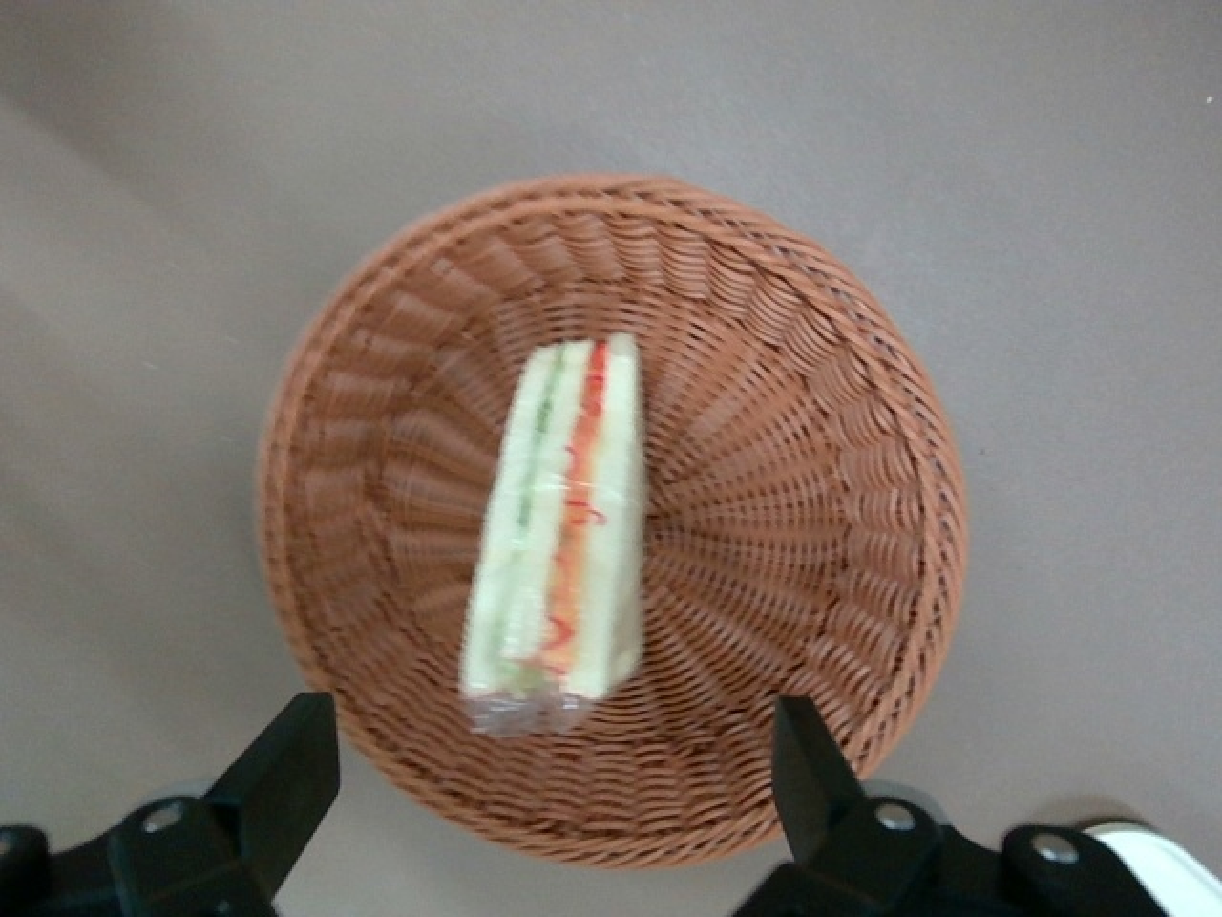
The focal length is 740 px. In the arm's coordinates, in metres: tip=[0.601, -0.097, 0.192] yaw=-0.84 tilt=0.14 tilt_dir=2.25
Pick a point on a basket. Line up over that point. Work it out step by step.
Basket: at (802, 459)
Spot straight below the gripper: (616, 581)
Gap right in the image ≈ 0.070 m
Gap up in the image ≈ 0.029 m
Image right, in the arm's axes = (cos(yaw), sin(yaw)) = (cos(-0.84), sin(-0.84)) = (0.667, -0.745)
Image up, in the arm's axes = (-sin(yaw), cos(yaw)) = (0.745, 0.667)
Move = gap right · image right + gap up · image up = 0.070 · (0.667, -0.745) + 0.029 · (0.745, 0.667) = (0.068, -0.033) m
Target = tip + move = (0.601, -0.097) + (0.068, -0.033) = (0.669, -0.130) m
Distance to move = √(0.068² + (-0.033)²) = 0.076 m
Lined up to begin with (within 0.02 m)? 0.076 ≥ 0.02, so no
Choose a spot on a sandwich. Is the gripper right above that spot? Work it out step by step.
Sandwich: at (564, 526)
Spot straight below the gripper: (616, 581)
Gap right in the image ≈ -0.019 m
Gap up in the image ≈ 0.017 m
Image right, in the arm's axes = (cos(yaw), sin(yaw)) = (cos(-0.84), sin(-0.84)) = (0.667, -0.745)
Image up, in the arm's axes = (-sin(yaw), cos(yaw)) = (0.745, 0.667)
Move = gap right · image right + gap up · image up = -0.019 · (0.667, -0.745) + 0.017 · (0.745, 0.667) = (0.000, 0.025) m
Target = tip + move = (0.601, -0.097) + (0.000, 0.025) = (0.601, -0.072) m
Distance to move = √(0.000² + 0.025²) = 0.025 m
Lined up (within 0.02 m)? 0.025 ≥ 0.02, so no
